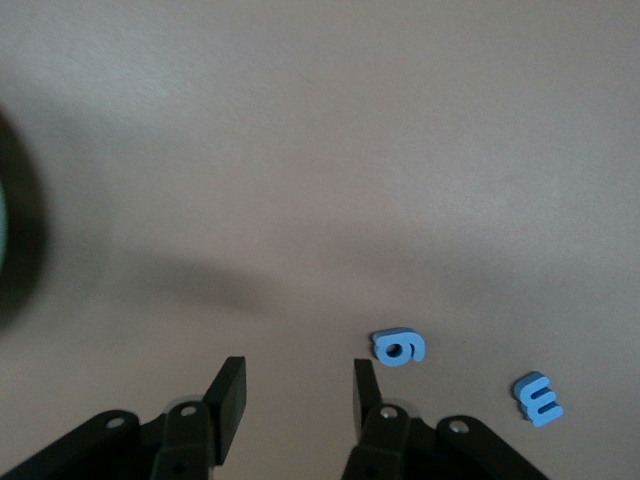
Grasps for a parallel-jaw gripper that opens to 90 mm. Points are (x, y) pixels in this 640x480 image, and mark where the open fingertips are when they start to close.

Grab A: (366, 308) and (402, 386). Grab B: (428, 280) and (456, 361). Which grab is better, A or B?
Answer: A

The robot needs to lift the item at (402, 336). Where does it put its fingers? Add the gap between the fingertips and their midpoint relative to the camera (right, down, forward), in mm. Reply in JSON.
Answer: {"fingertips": [[393, 314], [402, 374]], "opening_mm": 46, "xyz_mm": [52, 69, 266]}

